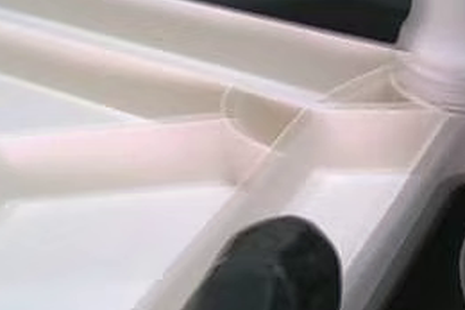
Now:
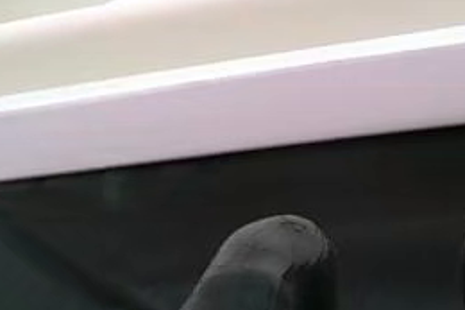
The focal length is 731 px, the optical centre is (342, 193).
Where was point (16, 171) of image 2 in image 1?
out of view
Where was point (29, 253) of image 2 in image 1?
out of view
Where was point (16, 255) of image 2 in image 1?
out of view
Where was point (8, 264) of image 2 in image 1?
out of view
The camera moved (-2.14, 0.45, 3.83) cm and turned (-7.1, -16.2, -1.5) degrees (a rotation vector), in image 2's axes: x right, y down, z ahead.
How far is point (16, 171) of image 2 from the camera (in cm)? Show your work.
Same point in image 1: out of view, so can't triangulate
Depth ≈ 20.2 cm
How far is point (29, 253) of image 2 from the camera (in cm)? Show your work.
Same point in image 1: out of view, so can't triangulate
Depth ≈ 19.4 cm
